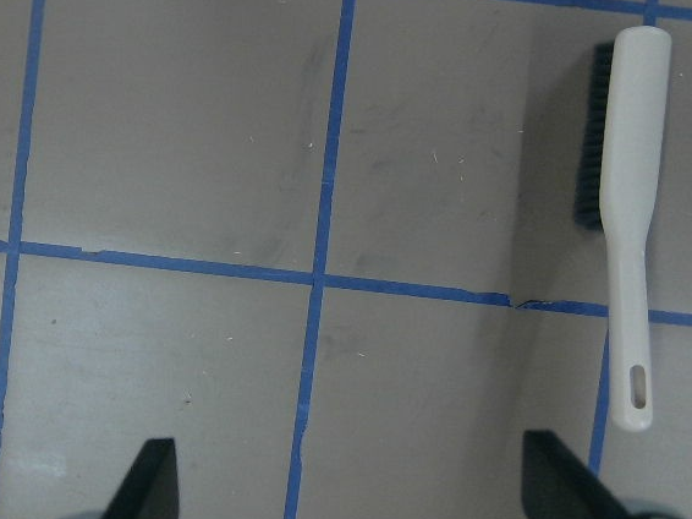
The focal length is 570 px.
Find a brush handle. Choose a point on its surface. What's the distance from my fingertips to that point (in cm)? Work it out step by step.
Where the fingertips would meet: pixel (345, 448), depth: about 16.0 cm
Brush handle: pixel (641, 50), depth: about 39.2 cm
Forward = object depth - fingertip depth = 39.2 - 16.0 = 23.2 cm
Right of the fingertips: about 22.3 cm
Down from the fingertips: about -19.1 cm
Total distance = sqrt(forward^2 + right^2 + down^2) = sqrt(23.2^2 + 22.3^2 + (-19.1)^2) = 37.4 cm
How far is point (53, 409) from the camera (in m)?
0.458
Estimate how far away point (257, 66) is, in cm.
44.5
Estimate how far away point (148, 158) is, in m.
0.449
